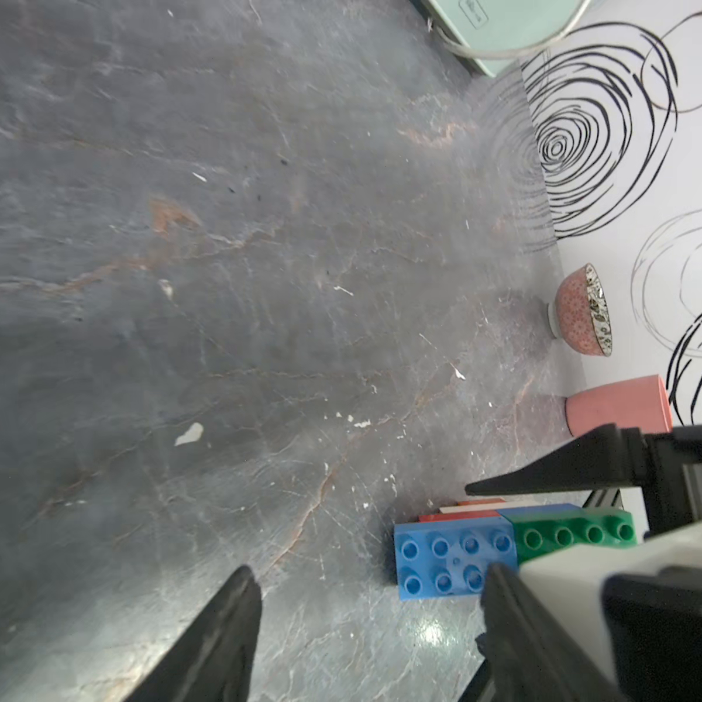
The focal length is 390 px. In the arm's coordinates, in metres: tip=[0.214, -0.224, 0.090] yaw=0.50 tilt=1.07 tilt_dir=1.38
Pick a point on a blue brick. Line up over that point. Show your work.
Blue brick: at (450, 562)
Going straight down, the gripper lands at: (200, 541)
Error right in the image ≈ 0.117 m
Error up in the image ≈ -0.019 m
Image right, in the arm's axes = (cos(yaw), sin(yaw)) = (cos(0.50), sin(0.50)) = (0.878, 0.479)
Image up, in the arm's axes = (-sin(yaw), cos(yaw)) = (-0.479, 0.878)
Move = error right * image right + error up * image up = 0.117 * (0.878, 0.479) + (-0.019) * (-0.479, 0.878) = (0.112, 0.039) m
New position = tip + move = (0.214, -0.224) + (0.112, 0.039) = (0.326, -0.185) m
Distance to move = sqrt(0.112^2 + 0.039^2) = 0.119 m
Already lined up (within 0.02 m)? 0.119 >= 0.02, so no
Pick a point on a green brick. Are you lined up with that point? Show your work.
Green brick: at (571, 531)
Going straight down, the gripper lands at: (200, 541)
Error right in the image ≈ 0.146 m
Error up in the image ≈ -0.004 m
Image right, in the arm's axes = (cos(yaw), sin(yaw)) = (cos(0.50), sin(0.50)) = (0.878, 0.479)
Image up, in the arm's axes = (-sin(yaw), cos(yaw)) = (-0.479, 0.878)
Move = error right * image right + error up * image up = 0.146 * (0.878, 0.479) + (-0.004) * (-0.479, 0.878) = (0.130, 0.066) m
New position = tip + move = (0.214, -0.224) + (0.130, 0.066) = (0.344, -0.158) m
Distance to move = sqrt(0.130^2 + 0.066^2) = 0.146 m
Lined up (within 0.02 m)? 0.146 >= 0.02, so no
